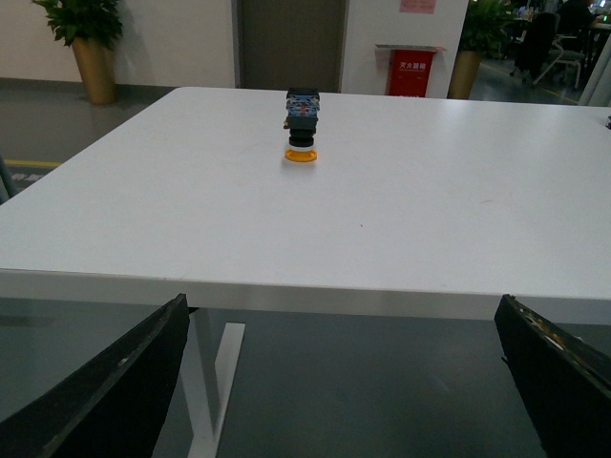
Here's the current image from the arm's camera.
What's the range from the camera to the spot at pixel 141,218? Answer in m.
0.341

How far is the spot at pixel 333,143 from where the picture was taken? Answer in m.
0.536

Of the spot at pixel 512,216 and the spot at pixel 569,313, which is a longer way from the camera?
spot at pixel 512,216

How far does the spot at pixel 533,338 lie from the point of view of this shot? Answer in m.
0.085

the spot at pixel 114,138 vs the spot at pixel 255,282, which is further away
spot at pixel 114,138

